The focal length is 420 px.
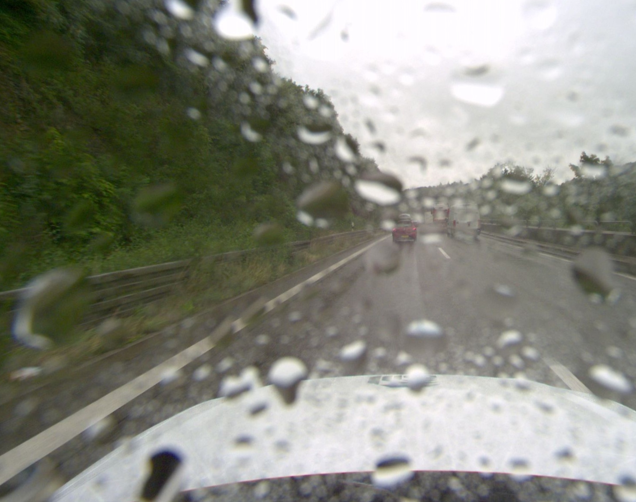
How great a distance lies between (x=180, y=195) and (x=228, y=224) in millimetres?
2016

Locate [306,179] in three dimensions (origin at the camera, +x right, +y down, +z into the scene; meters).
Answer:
(-0.77, -6.49, 38.84)

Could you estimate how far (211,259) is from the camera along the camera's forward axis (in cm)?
840

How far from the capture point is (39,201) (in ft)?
36.2

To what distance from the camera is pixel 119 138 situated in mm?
15442

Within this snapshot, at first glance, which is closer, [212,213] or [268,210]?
[212,213]

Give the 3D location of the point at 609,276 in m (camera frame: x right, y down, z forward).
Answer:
(7.18, 0.67, 9.25)

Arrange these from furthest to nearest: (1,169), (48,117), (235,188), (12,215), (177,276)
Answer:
(235,188), (48,117), (1,169), (12,215), (177,276)

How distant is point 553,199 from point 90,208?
4679 centimetres

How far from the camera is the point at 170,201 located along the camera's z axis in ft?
54.4

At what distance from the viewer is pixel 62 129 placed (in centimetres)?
1332

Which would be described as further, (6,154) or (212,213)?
(212,213)

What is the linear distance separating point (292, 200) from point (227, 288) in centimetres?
2294

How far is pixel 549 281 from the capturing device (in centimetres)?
881

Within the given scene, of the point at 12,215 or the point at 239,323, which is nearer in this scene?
the point at 239,323

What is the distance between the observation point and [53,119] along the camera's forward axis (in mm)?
13342

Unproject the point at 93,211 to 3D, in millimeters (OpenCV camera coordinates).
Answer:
(-5553, -1055, 11975)

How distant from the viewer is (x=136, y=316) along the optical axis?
6.60 m

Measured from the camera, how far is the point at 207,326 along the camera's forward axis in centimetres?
693

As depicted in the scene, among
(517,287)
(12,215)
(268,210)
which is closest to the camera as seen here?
(517,287)

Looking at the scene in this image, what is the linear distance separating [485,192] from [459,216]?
123 ft

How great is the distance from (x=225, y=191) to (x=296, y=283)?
338 inches

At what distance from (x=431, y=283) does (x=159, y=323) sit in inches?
230
